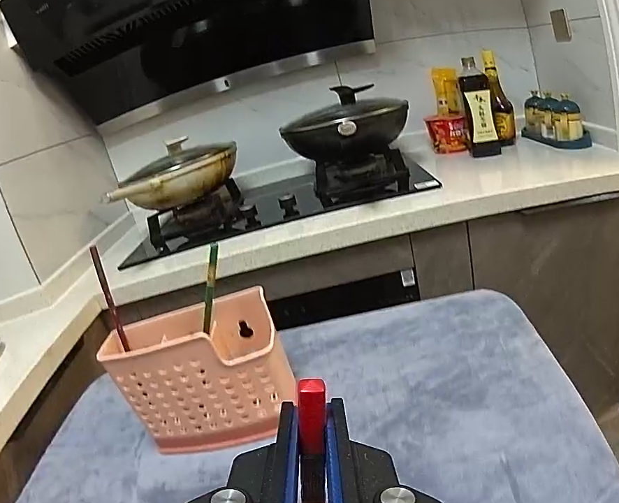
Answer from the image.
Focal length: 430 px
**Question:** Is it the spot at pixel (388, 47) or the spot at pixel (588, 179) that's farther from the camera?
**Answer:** That would be the spot at pixel (388, 47).

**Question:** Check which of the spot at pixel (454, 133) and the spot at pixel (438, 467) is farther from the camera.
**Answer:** That's the spot at pixel (454, 133).

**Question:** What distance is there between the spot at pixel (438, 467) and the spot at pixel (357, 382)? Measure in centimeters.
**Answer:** ~15.9 cm

